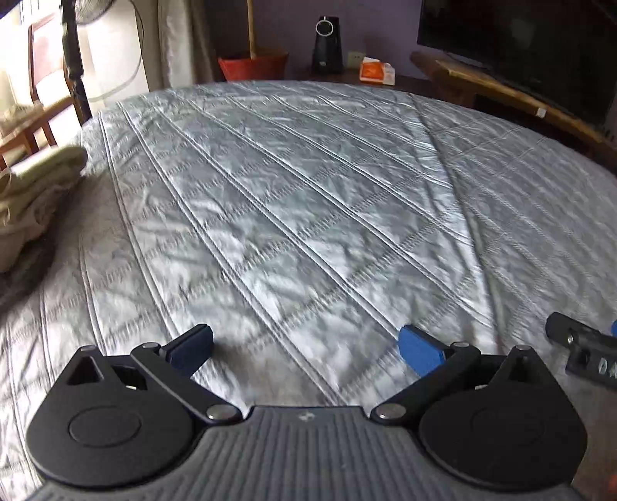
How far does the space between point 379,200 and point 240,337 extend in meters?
0.167

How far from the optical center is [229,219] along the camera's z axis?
0.227 metres

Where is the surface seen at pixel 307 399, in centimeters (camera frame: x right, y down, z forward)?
(0.1, 7.6, 14.2)

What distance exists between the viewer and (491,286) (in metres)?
0.190

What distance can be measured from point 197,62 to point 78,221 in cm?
90.4

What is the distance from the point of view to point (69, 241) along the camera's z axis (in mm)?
207

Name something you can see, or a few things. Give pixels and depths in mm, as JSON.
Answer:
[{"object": "silver quilted bed", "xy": [308, 200], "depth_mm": 243}]

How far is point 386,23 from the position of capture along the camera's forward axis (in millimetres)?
858

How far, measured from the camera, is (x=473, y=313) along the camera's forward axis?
6.93 inches

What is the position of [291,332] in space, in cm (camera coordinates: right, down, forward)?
(-0.9, 4.3, 16.8)

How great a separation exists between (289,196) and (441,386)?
0.207 metres

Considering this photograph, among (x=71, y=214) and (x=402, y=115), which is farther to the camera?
(x=402, y=115)

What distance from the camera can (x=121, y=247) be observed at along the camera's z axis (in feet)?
0.674

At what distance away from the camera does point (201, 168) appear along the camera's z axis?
275 millimetres

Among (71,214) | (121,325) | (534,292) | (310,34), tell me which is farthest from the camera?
(310,34)

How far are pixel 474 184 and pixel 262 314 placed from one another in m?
0.269

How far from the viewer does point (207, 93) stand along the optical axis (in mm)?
434

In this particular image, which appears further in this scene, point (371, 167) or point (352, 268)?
point (371, 167)
